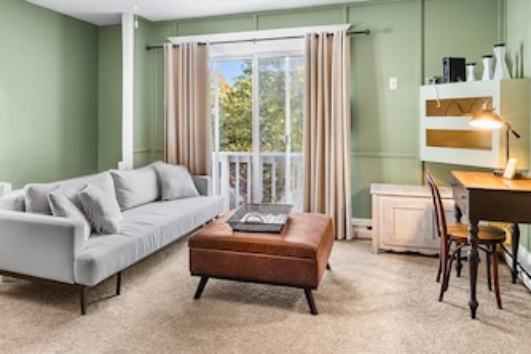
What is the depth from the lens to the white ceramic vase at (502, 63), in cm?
354.9
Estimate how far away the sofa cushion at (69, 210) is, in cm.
307.0
